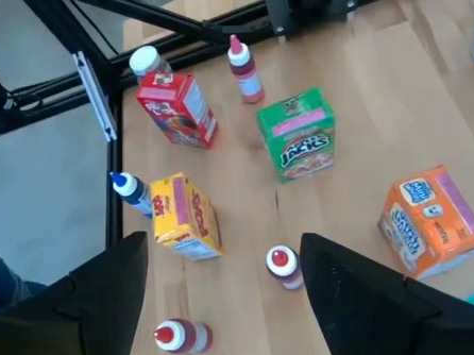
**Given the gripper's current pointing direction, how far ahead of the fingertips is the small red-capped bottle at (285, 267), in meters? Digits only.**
0.185

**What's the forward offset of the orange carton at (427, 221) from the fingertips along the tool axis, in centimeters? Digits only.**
15.3

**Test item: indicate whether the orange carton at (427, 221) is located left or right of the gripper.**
right

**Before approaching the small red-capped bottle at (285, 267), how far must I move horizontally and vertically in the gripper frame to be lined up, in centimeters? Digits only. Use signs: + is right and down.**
[7.5, 12.8]

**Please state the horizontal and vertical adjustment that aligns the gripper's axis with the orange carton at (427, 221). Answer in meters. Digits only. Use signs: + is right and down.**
[0.176, 0.065]

